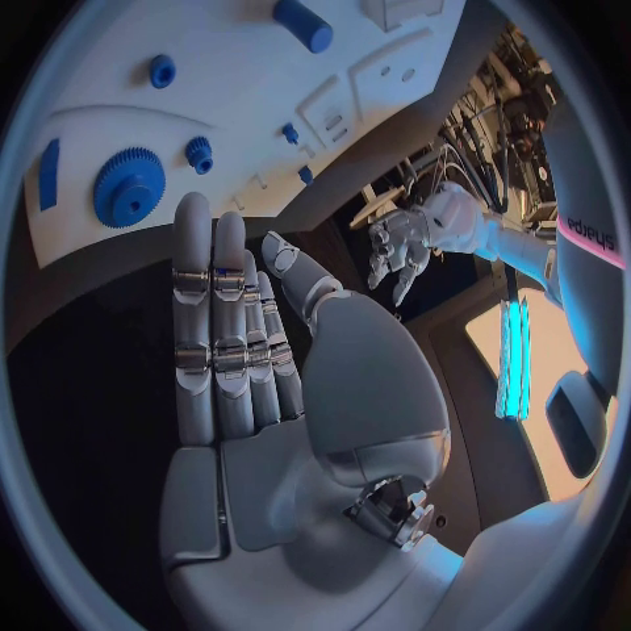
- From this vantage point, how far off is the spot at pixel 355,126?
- 8.1 in
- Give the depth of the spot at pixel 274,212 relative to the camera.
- 13.8 in
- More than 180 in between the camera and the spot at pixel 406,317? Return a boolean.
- false
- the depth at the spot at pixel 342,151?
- 10.9 in
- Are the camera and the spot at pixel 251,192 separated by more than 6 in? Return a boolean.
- true
